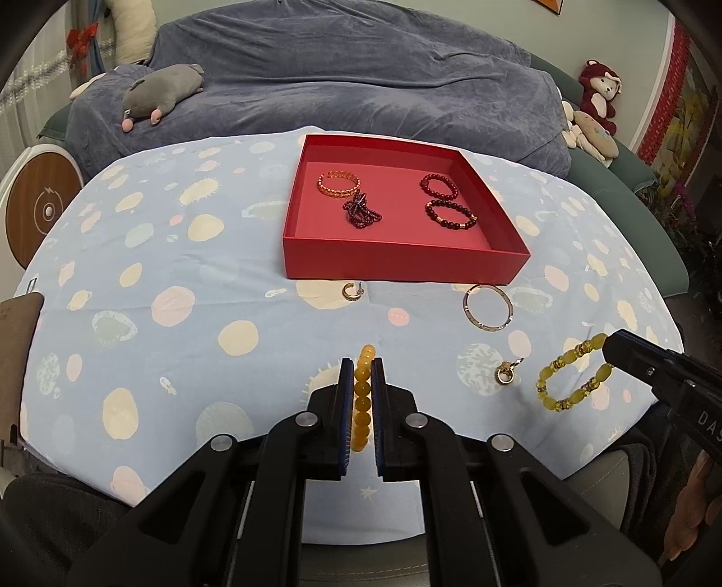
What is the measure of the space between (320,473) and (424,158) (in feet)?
1.440

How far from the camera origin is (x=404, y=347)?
22.6cm

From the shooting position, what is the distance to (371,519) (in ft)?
0.461

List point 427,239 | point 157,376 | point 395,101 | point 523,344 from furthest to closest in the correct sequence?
point 395,101 > point 427,239 > point 523,344 > point 157,376

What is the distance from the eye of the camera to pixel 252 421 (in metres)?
0.173

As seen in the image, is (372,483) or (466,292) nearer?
(372,483)

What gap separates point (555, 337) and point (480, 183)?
221 millimetres

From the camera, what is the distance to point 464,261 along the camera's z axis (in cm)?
24.7

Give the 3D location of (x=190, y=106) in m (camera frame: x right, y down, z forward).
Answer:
(-0.635, -0.691, 0.706)

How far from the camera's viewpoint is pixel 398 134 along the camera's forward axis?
2.763ft

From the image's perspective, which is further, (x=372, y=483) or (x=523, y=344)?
(x=523, y=344)

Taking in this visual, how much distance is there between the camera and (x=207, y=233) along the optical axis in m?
0.277

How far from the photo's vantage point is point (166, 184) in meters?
0.334

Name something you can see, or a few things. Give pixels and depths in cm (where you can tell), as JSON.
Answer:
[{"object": "blue-grey cover", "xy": [361, 81], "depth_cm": 97.3}, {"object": "small gold ear cuff", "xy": [352, 290], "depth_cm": 25.4}, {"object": "red box", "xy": [401, 264], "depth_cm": 24.6}, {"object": "orange bead bracelet", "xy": [362, 401]}, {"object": "gold ring charm", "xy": [506, 373]}, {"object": "gold bangle", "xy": [489, 307]}]

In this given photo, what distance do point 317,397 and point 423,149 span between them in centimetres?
40.8

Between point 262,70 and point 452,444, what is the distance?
1.427 metres

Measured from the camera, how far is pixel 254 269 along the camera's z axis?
25.4 centimetres

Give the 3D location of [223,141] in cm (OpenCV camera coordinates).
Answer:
(-26.9, -29.5, 43.3)
